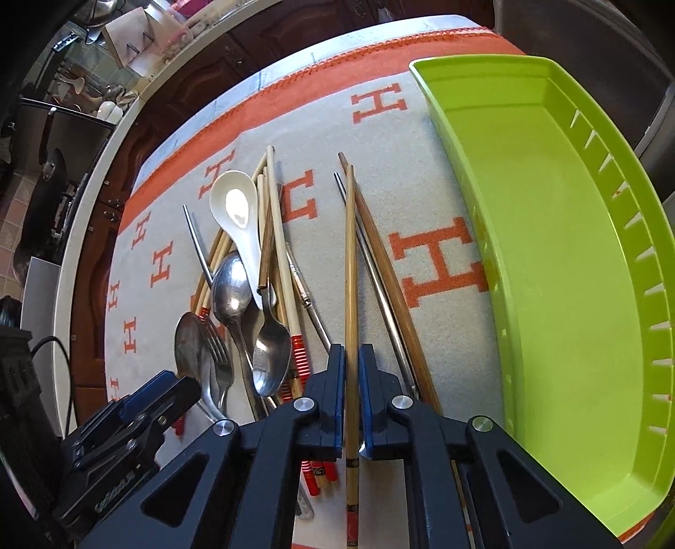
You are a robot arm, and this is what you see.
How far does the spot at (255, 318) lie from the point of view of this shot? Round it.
Maybe 6 in.
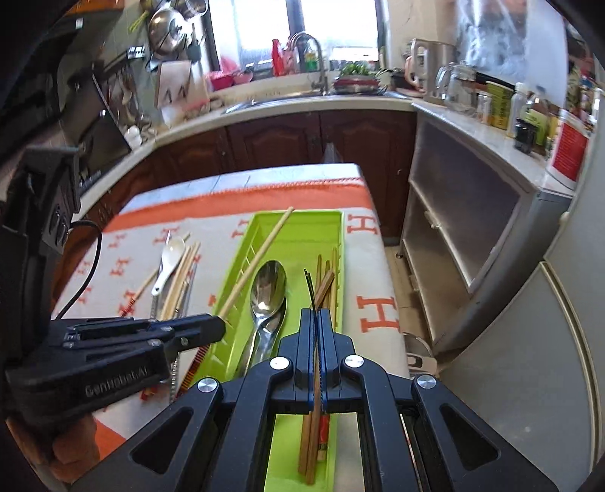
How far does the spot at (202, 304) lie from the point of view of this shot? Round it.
Maybe 10 in.
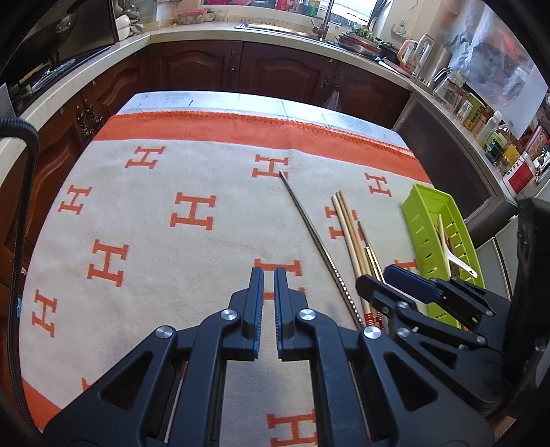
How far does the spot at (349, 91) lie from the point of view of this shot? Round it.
Maybe 29 in.
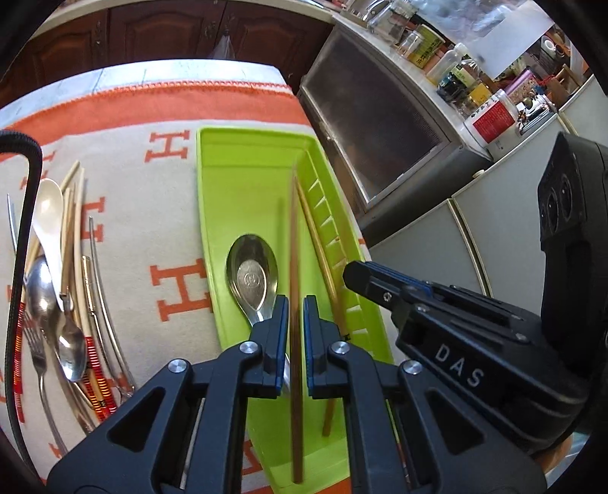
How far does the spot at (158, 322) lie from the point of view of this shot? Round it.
Maybe 6 in.
